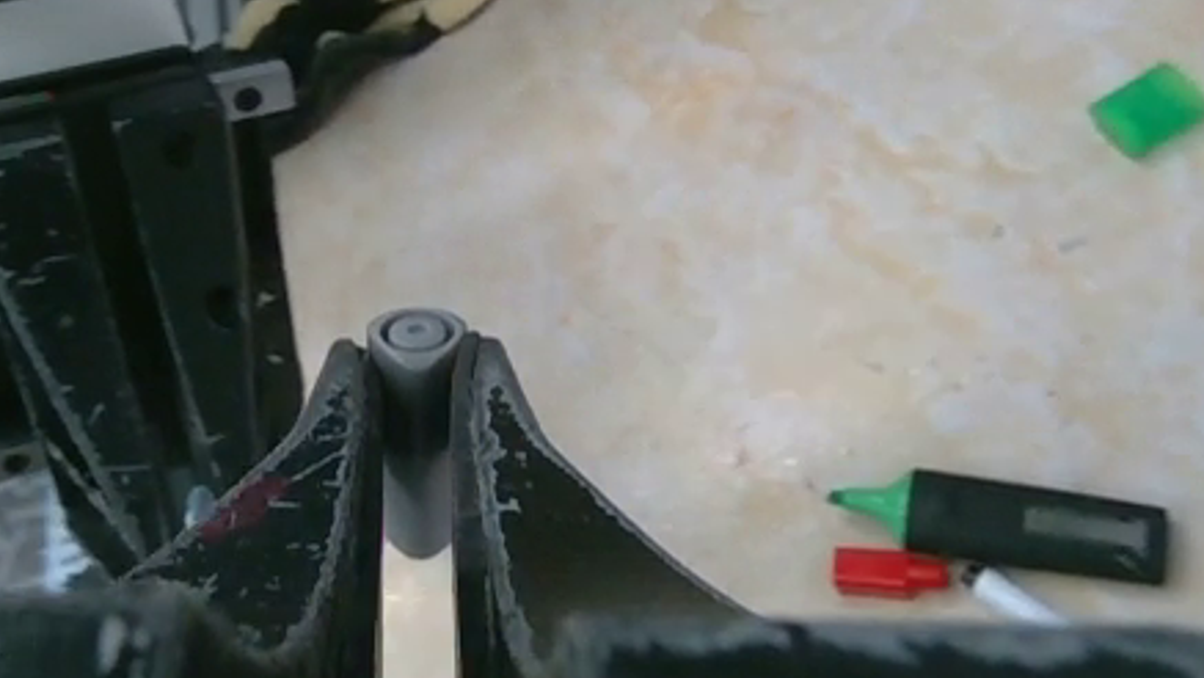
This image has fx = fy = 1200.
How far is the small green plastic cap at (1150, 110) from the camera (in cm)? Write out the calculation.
Real size ≈ 3.4 cm
Opposite edges: (1106, 137), (1194, 85)
Apparent size = √((1194 − 1106)² + (137 − 85)²) = 102 px
Distance from the camera = focal length × real size / apparent size = 1200 × 3.4 / 102 = 40.0 cm
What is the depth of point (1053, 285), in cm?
41.5
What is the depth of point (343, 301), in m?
0.56
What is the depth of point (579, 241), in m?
0.52
